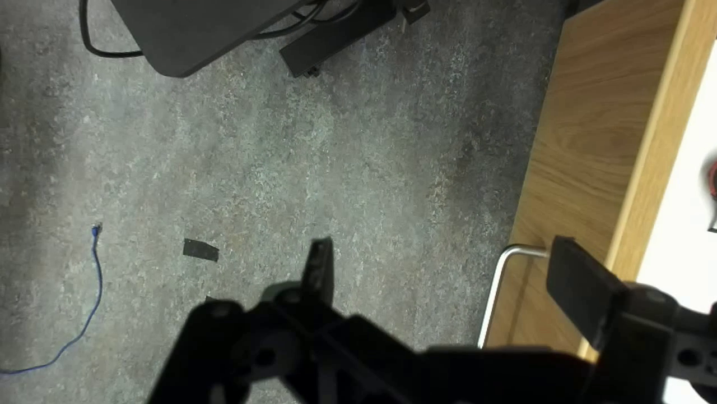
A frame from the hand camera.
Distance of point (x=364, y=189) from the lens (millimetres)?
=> Approximately 1071 millimetres
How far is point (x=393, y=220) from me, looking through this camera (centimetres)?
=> Approximately 108.2 centimetres
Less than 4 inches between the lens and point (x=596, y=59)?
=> No
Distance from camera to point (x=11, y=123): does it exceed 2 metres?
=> No
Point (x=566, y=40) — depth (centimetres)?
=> Approximately 32.3 centimetres
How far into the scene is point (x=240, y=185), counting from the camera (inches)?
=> Approximately 43.1 inches
